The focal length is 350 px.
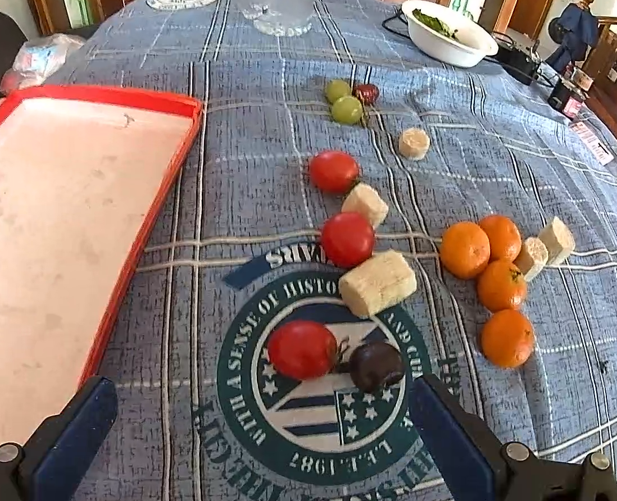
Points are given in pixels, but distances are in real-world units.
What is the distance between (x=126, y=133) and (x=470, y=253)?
26.8 centimetres

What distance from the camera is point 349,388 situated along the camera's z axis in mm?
171

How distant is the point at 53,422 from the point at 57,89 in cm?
29.6

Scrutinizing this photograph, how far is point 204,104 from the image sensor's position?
11.15 inches

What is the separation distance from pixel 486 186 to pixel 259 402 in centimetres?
26.0

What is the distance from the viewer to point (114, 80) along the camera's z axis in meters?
0.27

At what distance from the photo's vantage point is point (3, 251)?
0.551ft

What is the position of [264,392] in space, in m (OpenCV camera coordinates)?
(-0.021, 0.071, 0.162)

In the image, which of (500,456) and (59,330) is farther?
(59,330)

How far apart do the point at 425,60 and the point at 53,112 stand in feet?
1.47

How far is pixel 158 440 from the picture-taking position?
140mm

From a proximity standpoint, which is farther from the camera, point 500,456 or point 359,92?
point 359,92

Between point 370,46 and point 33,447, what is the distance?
0.50 m

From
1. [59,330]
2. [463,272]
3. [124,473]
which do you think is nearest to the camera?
[124,473]

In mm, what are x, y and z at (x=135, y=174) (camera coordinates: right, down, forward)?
(-122, -56, 222)

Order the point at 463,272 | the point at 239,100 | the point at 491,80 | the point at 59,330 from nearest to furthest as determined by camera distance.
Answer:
the point at 59,330 → the point at 463,272 → the point at 239,100 → the point at 491,80

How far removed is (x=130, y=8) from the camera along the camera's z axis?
1.358 ft

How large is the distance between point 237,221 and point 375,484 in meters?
0.17

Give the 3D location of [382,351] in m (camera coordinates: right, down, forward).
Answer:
(0.038, 0.049, 0.164)

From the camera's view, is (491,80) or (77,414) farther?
(491,80)

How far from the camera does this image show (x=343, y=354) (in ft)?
0.59

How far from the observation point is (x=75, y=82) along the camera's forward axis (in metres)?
0.28

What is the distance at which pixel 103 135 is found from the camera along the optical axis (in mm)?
237
